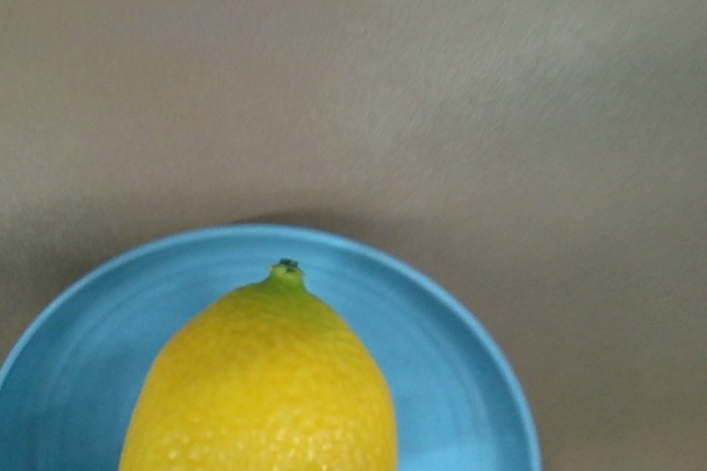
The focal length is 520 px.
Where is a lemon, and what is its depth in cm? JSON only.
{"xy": [263, 431], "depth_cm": 9.0}
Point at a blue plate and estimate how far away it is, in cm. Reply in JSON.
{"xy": [52, 392], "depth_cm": 18.1}
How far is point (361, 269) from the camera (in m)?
0.171
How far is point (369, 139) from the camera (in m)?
0.182
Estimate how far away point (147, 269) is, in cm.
16.9
